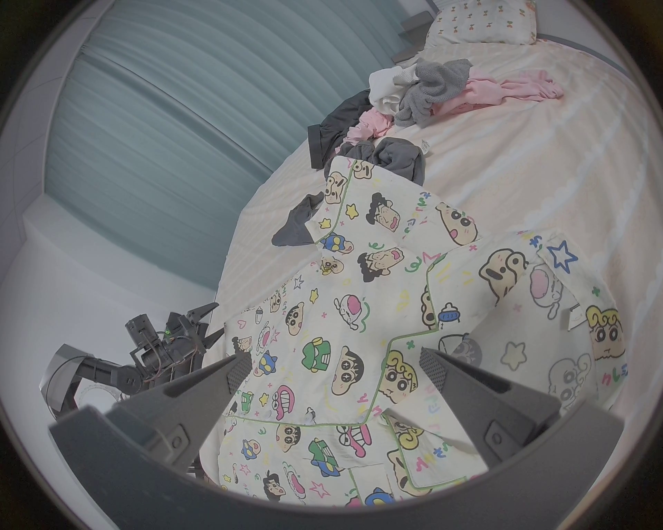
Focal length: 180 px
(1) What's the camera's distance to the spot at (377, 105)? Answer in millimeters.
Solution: 313mm
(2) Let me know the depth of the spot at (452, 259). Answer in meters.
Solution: 0.143m
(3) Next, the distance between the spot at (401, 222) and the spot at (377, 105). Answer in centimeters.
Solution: 33.6cm
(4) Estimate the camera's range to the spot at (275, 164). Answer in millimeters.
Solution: 1244mm
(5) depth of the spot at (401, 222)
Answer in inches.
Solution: 7.7in
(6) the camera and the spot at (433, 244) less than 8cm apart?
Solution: No
